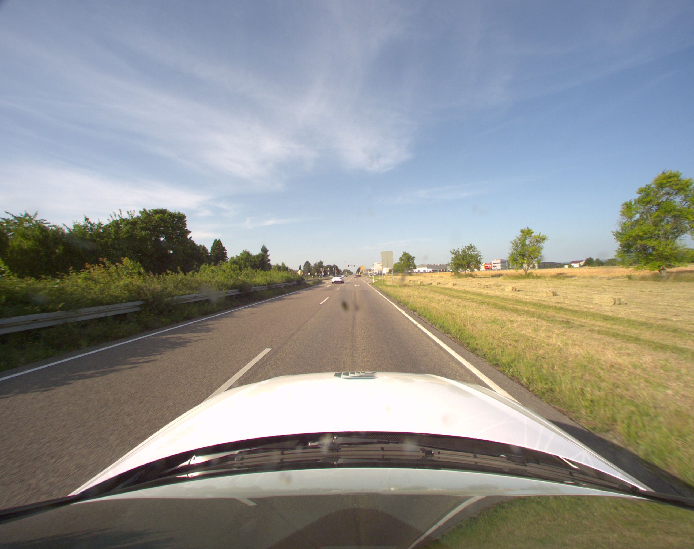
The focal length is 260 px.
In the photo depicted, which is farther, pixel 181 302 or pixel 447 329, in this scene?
pixel 181 302

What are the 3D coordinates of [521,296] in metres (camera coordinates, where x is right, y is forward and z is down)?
(10.42, 15.98, 1.43)

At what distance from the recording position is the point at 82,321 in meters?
6.41

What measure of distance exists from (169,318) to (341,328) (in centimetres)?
600

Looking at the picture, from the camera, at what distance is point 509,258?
37.5m

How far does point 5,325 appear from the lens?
494 cm

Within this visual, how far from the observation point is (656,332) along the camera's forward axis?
704 centimetres

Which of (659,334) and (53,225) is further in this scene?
(53,225)

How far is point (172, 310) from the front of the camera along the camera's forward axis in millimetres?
9433

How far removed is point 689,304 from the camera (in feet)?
36.4

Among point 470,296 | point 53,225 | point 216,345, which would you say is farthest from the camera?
point 53,225

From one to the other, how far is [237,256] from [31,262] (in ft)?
170

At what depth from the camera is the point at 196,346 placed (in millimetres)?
5630

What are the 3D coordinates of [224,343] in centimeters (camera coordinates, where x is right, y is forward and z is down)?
(-286, 583, 156)

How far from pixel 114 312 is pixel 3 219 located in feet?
98.7

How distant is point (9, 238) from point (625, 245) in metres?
51.4

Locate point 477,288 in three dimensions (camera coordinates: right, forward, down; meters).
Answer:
(11.85, 24.51, 1.47)

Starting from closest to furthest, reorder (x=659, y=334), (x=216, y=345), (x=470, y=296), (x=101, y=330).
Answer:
(x=216, y=345), (x=101, y=330), (x=659, y=334), (x=470, y=296)

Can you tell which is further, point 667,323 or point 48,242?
point 48,242

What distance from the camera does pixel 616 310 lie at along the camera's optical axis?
10.2 metres

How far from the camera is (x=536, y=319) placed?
8953 mm

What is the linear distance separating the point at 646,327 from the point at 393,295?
37.3ft

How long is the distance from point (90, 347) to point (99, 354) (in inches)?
43.1
